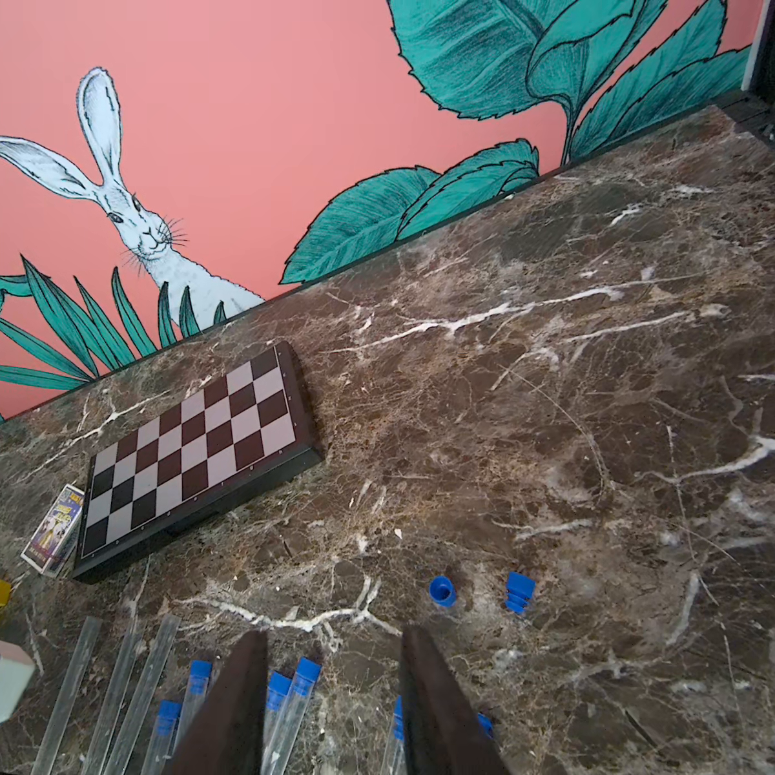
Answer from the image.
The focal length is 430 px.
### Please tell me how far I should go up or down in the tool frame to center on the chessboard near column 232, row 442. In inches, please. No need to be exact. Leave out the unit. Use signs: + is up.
-6

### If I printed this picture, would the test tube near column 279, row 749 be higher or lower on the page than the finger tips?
lower

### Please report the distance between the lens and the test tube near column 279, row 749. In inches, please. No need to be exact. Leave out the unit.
12

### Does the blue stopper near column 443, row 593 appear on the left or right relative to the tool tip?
right

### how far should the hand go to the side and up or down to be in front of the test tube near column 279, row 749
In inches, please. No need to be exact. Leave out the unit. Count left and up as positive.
1, -9

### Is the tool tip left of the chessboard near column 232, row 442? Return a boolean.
false

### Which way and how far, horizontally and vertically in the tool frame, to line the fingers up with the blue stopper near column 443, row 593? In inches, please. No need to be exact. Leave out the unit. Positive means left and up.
-3, -6

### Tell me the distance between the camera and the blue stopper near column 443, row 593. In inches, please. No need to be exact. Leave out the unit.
12

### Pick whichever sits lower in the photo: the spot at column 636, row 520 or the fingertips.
the fingertips

